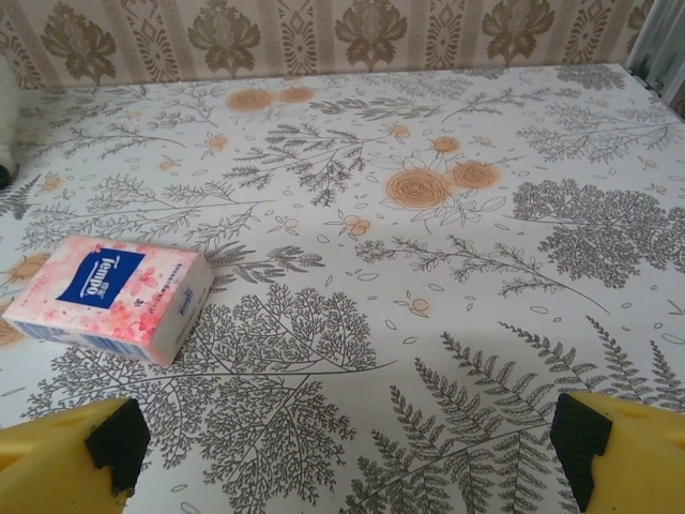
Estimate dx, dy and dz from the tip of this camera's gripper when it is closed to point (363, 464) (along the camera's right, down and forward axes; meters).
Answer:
(0.006, 0.045, 0.069)

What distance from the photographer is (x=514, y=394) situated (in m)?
0.179

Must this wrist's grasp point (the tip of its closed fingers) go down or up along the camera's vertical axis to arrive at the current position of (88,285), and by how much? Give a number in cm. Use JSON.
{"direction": "up", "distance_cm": 2.2}

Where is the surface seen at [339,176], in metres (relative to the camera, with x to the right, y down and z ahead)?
(-0.004, -0.055, 0.285)

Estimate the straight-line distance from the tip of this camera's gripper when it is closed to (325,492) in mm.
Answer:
83

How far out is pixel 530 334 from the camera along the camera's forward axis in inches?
7.81

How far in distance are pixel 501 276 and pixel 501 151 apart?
0.390 feet

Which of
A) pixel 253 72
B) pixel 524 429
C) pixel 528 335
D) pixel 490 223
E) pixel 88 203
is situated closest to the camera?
pixel 524 429

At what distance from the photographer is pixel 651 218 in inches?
9.76

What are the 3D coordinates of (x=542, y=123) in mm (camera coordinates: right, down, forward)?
(153, -103, 322)

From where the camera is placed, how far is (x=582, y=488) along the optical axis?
0.084m

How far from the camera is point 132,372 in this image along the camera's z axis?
0.629ft

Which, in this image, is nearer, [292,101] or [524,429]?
[524,429]

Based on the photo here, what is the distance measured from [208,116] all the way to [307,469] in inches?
11.37

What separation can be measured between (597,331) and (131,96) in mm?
400

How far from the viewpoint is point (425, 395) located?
0.591 feet

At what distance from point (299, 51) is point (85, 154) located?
0.218 m

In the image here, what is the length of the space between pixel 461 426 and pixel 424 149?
198mm

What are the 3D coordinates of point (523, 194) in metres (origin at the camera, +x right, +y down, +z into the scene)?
(0.114, -0.040, 0.267)

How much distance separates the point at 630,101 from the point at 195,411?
39.4cm

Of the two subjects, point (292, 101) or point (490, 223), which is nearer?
point (490, 223)

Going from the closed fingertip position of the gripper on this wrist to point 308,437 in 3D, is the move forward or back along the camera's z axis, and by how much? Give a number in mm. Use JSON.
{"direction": "forward", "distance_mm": 76}

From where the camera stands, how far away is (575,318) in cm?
20.3

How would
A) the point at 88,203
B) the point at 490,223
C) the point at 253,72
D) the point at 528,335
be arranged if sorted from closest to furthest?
the point at 528,335, the point at 490,223, the point at 88,203, the point at 253,72

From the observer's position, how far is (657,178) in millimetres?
273

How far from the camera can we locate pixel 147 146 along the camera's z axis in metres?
0.319
